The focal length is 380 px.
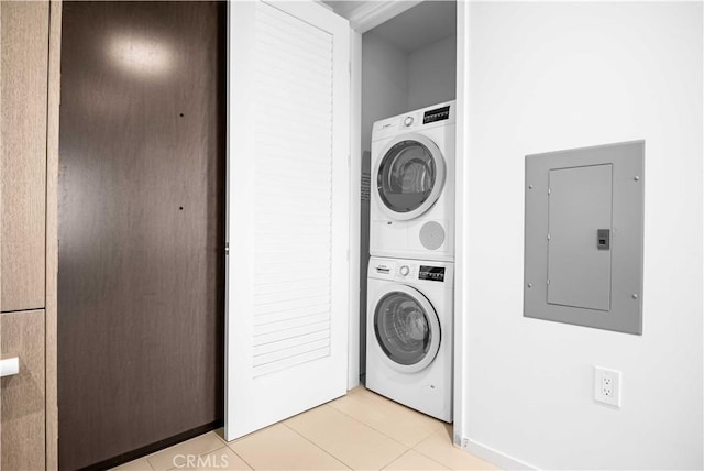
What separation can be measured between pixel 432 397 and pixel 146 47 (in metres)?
2.29

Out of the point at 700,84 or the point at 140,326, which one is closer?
the point at 700,84

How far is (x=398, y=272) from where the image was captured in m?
2.32

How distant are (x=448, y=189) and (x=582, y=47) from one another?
86 centimetres

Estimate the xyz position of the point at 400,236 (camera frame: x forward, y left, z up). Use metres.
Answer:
(2.34, -0.30, 0.00)

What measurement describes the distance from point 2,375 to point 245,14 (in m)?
1.85

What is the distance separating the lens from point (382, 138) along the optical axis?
7.94 feet

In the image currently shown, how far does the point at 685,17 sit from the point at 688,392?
1264 mm

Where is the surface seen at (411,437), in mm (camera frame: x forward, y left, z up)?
(1956, -309, -1040)

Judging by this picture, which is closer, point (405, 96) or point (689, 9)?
point (689, 9)

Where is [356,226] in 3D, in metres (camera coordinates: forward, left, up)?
(2.58, -0.03, 0.06)

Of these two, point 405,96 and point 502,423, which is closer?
point 502,423

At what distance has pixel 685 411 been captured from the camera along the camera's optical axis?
128 cm

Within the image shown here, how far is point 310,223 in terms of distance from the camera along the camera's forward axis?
2.23 meters

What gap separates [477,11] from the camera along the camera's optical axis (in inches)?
71.6

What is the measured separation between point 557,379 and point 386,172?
143 centimetres

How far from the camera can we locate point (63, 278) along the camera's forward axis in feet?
5.01

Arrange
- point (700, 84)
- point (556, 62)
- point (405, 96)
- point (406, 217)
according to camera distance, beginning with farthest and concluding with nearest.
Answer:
point (405, 96) → point (406, 217) → point (556, 62) → point (700, 84)

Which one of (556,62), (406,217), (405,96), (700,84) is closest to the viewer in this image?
(700,84)

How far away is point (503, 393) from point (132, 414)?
5.54 ft

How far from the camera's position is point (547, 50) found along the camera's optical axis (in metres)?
1.59

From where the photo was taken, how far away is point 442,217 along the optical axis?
6.98ft

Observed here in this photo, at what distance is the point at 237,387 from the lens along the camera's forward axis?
6.23 ft
